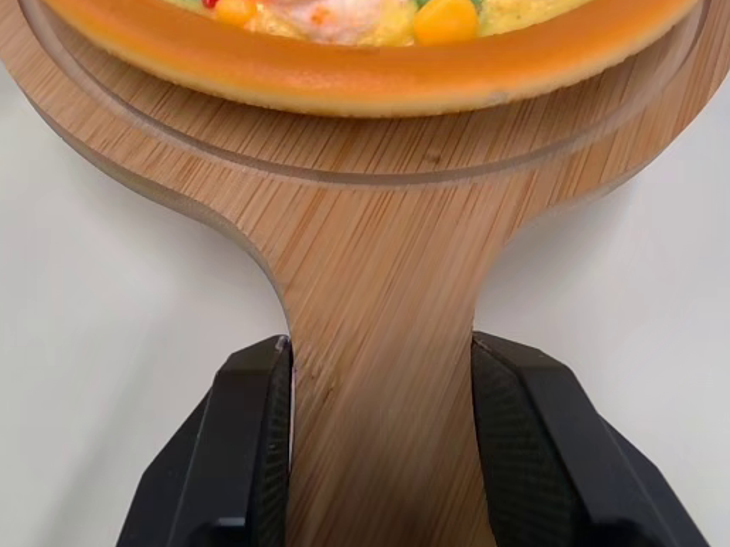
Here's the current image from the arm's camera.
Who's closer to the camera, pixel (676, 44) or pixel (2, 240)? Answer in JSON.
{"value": "pixel (676, 44)"}
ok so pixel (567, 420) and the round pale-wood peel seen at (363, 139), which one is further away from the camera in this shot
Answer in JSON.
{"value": "round pale-wood peel seen at (363, 139)"}
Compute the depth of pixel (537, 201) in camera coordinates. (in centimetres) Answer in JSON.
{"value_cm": 11.1}
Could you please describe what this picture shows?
Two black gripper fingers are on either side of the handle of a round wooden board, which holds what looks like a pizza with an orange-brown crust, above a white surface.
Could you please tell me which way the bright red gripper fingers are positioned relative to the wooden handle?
The fingers are black, not red, and sit on either side of the handle.
